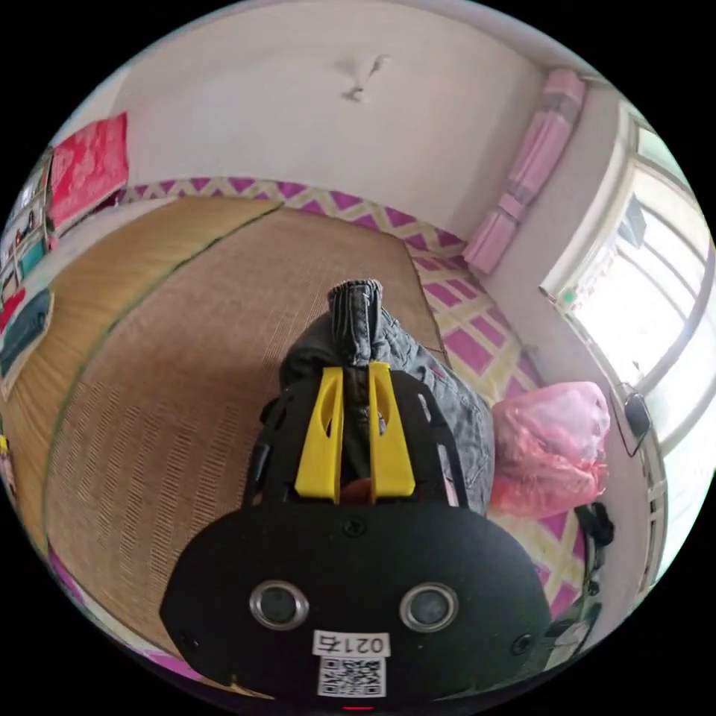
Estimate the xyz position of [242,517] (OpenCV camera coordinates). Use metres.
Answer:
(-0.033, 0.044, 0.044)

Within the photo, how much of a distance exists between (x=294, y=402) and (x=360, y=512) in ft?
0.180

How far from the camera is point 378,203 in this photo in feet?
4.650

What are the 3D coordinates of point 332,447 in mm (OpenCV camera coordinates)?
(-10, 30, 72)

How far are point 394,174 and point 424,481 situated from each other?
1.936m

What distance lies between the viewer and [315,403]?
0.293ft

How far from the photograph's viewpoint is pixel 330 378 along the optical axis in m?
0.103

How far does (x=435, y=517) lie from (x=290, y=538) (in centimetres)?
3.8

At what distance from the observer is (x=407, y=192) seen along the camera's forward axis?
1.346 meters

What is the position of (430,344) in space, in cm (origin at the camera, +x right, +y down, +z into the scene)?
(24.2, -6.0, 70.0)

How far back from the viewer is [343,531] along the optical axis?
0.044 m

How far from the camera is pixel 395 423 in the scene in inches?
3.18

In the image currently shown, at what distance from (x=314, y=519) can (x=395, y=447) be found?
3.7cm

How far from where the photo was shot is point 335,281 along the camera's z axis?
771mm

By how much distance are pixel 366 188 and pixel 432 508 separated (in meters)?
1.911

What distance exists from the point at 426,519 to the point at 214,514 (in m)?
0.340

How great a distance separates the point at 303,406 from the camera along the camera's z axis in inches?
3.46

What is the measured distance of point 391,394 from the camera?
3.69 inches
